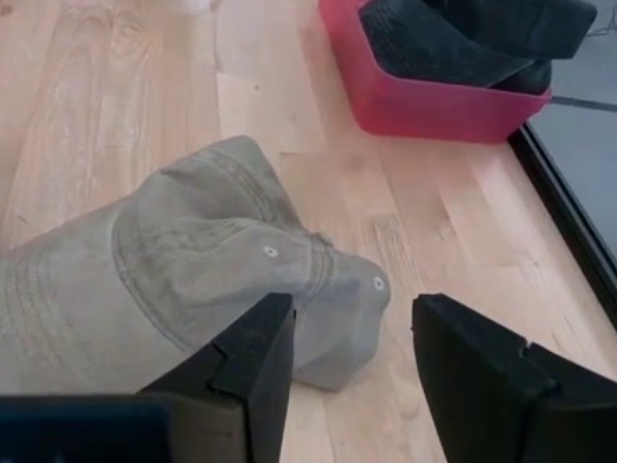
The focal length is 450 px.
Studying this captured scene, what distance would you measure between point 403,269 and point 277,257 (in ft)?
0.43

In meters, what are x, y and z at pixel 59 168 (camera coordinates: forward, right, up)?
(0.314, -0.176, 0.044)

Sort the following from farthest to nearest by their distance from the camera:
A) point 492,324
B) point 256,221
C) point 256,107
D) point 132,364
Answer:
point 256,107 > point 256,221 > point 132,364 > point 492,324

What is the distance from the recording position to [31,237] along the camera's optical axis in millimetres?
280

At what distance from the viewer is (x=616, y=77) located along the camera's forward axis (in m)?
2.65

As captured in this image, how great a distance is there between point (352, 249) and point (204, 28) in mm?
286

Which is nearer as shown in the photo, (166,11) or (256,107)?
(256,107)

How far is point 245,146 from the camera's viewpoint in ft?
1.04

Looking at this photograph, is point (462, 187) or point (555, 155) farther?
point (555, 155)

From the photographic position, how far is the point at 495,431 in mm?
68

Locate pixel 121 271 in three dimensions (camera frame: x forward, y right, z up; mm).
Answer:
(239, -100, -21)

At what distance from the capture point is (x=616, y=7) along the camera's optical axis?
3350mm

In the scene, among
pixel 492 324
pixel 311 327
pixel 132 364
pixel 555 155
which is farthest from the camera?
pixel 555 155

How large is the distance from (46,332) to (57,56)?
269mm

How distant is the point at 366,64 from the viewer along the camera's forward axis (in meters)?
0.40

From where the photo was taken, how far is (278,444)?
8.6 cm

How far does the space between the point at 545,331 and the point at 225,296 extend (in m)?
0.25

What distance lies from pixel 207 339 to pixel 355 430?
104mm

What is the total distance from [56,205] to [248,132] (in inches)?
6.27

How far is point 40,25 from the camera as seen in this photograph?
39.5cm

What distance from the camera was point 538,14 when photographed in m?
0.36

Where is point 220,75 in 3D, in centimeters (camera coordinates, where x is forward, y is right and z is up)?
(41.8, -8.3, 14.6)

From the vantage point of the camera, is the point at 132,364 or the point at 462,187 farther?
the point at 462,187
